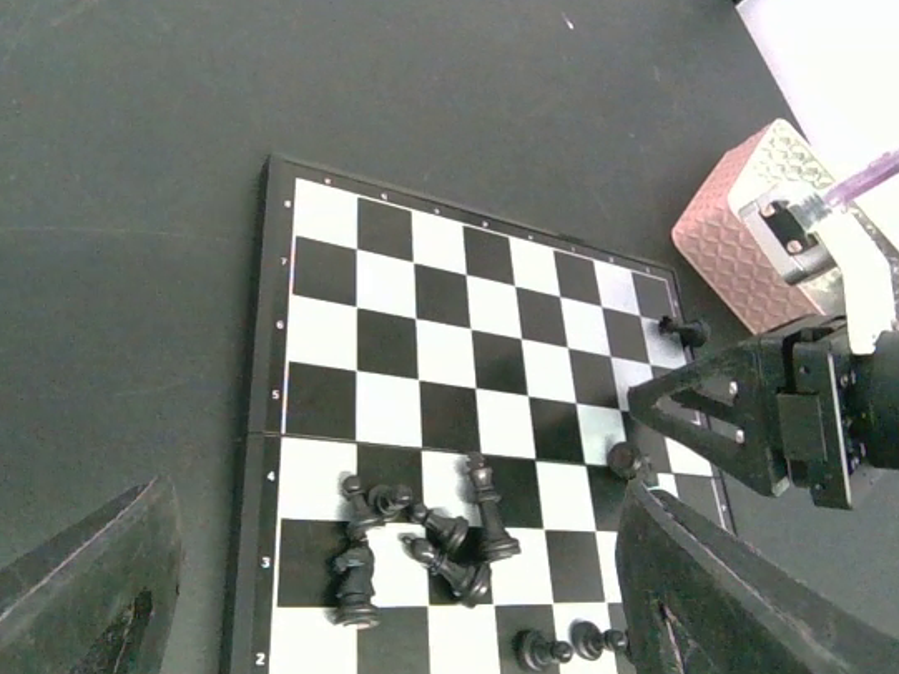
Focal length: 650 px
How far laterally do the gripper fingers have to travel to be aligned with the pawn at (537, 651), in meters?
Just about 0.056 m right.

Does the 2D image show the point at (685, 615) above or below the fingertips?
In the 2D image, the point at (685, 615) is below the fingertips.

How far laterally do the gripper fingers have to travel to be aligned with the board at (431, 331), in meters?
Just about 0.012 m right.

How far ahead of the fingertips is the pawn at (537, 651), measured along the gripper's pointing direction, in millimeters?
About 107 mm along the axis.

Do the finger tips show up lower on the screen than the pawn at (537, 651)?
No.

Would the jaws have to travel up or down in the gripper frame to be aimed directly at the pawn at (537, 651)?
Shift down.

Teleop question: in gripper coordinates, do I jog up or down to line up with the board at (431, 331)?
It's down.

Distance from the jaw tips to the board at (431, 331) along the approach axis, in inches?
About 8.2 in, forward only.

